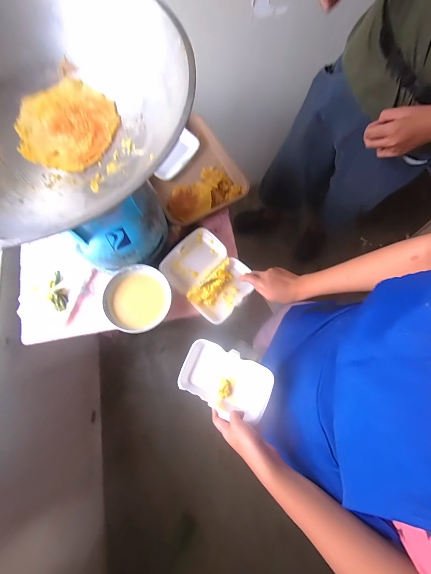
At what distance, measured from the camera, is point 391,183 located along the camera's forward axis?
0.79 metres

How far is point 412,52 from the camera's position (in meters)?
0.49

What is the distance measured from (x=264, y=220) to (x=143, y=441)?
1.35 metres

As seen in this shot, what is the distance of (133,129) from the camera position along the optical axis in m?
0.42

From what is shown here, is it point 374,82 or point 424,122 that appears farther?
point 374,82

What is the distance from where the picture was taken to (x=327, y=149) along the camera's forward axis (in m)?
0.76

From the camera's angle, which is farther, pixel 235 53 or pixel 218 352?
pixel 235 53

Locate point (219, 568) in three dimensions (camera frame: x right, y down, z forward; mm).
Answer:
(16, 1249, 1129)

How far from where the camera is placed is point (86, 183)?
0.41m

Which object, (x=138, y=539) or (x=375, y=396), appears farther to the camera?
(x=138, y=539)

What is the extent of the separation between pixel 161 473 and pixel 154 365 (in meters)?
0.51

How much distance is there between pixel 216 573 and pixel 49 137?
1.69 m

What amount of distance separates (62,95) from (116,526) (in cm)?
153.8

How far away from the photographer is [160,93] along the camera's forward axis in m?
0.38

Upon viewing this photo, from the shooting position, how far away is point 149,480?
121.9 cm

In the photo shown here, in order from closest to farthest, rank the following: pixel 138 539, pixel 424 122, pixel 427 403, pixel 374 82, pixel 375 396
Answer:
pixel 427 403, pixel 375 396, pixel 424 122, pixel 374 82, pixel 138 539

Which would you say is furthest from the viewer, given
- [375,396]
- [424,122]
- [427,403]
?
[424,122]

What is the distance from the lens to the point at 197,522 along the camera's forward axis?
1.20 meters

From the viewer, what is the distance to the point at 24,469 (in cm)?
103.7

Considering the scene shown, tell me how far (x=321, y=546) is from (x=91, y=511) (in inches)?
48.90

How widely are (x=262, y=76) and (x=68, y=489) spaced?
6.591 ft

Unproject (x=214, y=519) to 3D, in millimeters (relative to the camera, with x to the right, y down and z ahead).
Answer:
(-3, 1103, 1207)

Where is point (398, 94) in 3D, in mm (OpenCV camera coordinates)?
(407, -428, 565)
